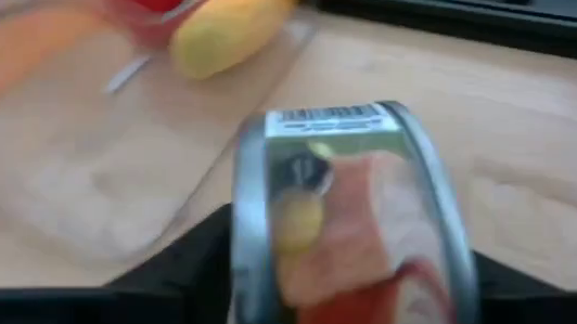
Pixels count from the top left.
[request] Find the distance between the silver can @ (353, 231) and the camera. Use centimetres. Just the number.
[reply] 7.0
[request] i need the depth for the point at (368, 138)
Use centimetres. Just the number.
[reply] 8.1
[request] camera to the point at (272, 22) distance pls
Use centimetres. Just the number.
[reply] 22.1
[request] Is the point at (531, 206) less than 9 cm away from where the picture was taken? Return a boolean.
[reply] false
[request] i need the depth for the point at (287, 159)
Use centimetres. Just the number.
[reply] 7.8
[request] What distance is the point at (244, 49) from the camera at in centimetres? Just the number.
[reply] 21.4
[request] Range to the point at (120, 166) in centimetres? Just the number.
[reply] 17.7
